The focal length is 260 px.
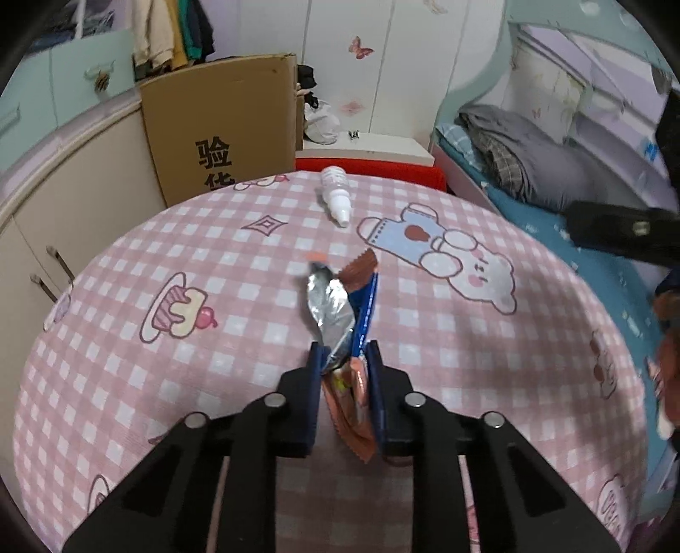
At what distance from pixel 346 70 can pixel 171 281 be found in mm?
1364

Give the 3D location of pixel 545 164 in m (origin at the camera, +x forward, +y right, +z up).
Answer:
(0.778, 0.873, 0.513)

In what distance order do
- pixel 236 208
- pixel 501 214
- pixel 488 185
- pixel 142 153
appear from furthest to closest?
pixel 488 185, pixel 501 214, pixel 142 153, pixel 236 208

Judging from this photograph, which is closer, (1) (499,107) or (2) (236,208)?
(2) (236,208)

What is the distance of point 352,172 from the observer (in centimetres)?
110.4

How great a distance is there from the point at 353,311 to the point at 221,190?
18.5cm

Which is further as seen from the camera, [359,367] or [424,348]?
[424,348]

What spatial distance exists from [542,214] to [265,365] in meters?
1.252

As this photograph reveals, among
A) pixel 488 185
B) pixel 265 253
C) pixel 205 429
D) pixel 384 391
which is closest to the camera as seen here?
pixel 205 429

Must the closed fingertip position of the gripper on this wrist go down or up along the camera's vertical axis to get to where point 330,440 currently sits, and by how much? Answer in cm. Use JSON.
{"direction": "down", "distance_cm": 3.5}

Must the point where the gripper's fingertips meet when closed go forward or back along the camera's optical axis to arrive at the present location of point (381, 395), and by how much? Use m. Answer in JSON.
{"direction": "back", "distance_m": 0.048}

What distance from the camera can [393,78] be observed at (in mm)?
1027

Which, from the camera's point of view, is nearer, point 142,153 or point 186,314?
point 186,314

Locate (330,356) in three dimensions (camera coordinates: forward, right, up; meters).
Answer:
(0.114, -0.005, -0.032)

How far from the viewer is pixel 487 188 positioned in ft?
3.076

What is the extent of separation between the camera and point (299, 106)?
2.889ft

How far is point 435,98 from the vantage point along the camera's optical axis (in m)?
1.111

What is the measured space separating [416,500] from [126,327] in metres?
0.175

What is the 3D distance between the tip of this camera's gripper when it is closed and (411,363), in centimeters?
3.8

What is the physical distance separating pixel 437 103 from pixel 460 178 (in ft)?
1.651

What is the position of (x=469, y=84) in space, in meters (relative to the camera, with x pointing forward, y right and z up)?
(1.008, 0.715, 1.118)

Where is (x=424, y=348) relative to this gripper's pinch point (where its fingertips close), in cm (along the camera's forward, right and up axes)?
(0.7, 4.6, -0.1)

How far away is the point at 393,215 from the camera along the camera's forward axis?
214mm

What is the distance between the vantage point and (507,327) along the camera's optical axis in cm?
15.0

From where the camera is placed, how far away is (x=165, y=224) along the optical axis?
0.185 metres

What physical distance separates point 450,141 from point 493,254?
4.301 feet

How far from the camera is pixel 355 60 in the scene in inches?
37.16
